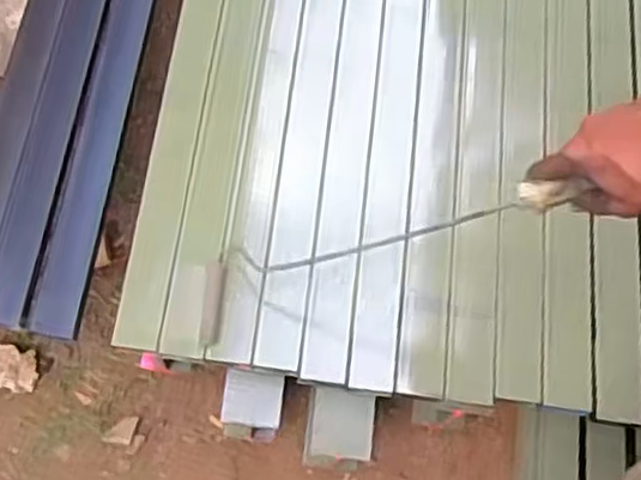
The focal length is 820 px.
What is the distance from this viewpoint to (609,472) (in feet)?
3.452

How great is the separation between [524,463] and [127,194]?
0.746m

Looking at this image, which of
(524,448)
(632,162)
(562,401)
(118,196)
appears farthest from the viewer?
(118,196)

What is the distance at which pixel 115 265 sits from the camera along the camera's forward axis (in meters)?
1.337

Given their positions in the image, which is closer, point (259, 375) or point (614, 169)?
point (614, 169)

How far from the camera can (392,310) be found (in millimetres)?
1233

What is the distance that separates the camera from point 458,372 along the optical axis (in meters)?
1.033

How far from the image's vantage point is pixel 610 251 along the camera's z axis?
103.6 centimetres

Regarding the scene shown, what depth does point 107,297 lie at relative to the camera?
1.315 m

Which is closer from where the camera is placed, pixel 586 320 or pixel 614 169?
pixel 614 169

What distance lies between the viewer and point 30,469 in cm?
121.9

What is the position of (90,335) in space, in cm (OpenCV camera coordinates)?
(-36.8, 15.4, 129.9)

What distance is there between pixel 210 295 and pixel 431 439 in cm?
44.9

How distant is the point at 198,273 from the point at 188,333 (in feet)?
0.253

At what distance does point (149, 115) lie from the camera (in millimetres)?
1439

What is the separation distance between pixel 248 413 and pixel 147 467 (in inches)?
10.75

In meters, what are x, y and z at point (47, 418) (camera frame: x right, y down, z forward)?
(-0.422, 0.276, 1.252)

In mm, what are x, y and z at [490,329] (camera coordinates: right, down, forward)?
(209, 111, 1044)

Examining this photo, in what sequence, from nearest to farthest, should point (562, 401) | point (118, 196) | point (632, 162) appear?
point (632, 162) → point (562, 401) → point (118, 196)

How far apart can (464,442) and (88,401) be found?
580mm

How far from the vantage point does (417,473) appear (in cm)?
126.3

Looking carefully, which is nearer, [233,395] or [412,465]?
[233,395]

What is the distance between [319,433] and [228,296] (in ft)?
0.673
